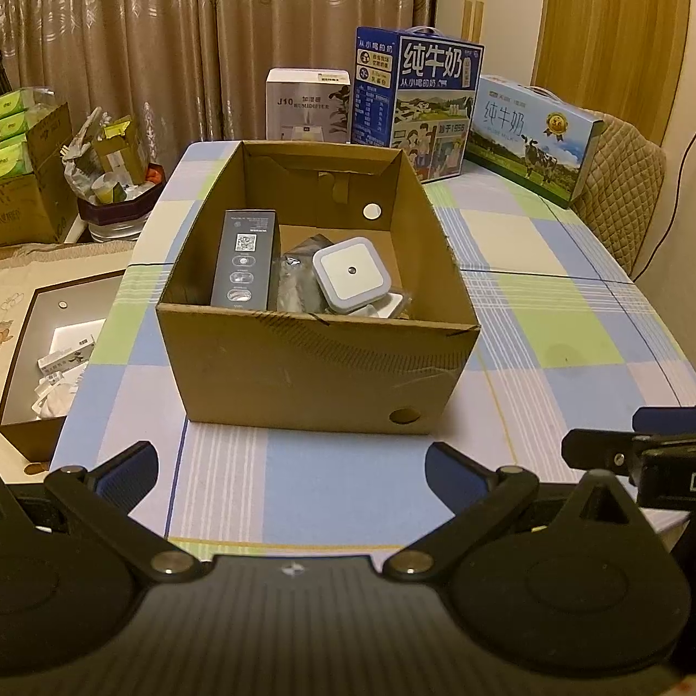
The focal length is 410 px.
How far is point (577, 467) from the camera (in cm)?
15.4
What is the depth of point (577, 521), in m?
0.06
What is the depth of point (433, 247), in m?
0.35
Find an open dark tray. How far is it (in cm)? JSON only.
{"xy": [25, 361], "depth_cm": 63.6}
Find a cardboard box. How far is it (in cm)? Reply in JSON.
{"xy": [320, 367], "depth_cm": 27.7}
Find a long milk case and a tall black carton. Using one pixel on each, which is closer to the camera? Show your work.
Long milk case: pixel (533, 137), depth ≈ 63.2 cm
Tall black carton: pixel (246, 257), depth ≈ 31.0 cm
Comparison: 31.0 < 63.2
Closer to the camera: tall black carton
